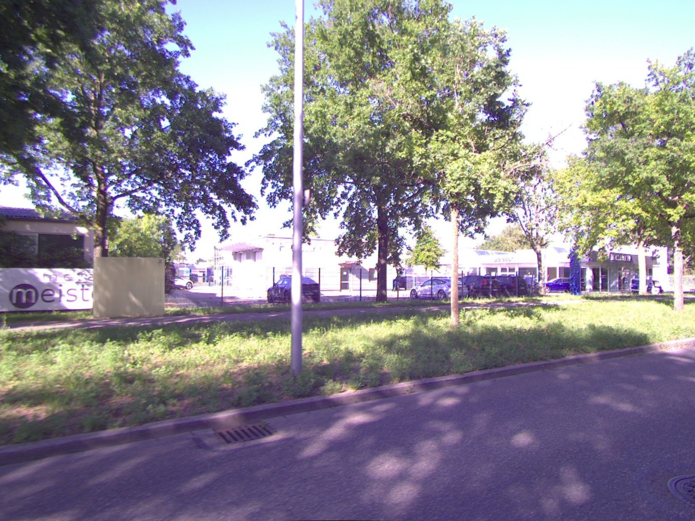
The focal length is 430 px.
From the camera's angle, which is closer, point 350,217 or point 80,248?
point 350,217

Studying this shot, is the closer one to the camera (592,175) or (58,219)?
(592,175)

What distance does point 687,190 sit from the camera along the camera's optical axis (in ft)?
51.9

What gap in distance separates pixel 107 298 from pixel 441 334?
1471 centimetres

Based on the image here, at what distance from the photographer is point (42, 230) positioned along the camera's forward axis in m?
20.7

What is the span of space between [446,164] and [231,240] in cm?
3251

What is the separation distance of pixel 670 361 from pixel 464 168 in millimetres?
4858

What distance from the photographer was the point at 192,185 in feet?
51.9

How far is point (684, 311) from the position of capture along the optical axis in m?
14.6

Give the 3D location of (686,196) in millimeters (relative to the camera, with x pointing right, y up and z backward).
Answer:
(11418, 2082, -14637)

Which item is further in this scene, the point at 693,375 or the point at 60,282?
the point at 60,282

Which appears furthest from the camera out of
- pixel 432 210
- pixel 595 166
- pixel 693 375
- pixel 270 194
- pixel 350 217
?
pixel 432 210

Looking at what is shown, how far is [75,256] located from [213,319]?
14.3 m

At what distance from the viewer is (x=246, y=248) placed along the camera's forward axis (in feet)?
135

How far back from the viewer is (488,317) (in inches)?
486

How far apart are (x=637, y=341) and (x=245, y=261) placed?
1406 inches

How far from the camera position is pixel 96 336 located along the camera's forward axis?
8381 millimetres

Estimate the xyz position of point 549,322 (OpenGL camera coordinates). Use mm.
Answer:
(5050, -1502, -10797)

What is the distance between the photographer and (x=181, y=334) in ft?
28.1

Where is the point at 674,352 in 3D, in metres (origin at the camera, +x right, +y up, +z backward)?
(6.35, -1.72, -8.40)

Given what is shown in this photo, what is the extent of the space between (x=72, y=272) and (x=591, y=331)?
1798 centimetres

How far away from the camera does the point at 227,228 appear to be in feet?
58.1

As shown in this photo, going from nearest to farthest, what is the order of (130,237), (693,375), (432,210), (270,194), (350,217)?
(693,375) < (350,217) < (270,194) < (432,210) < (130,237)
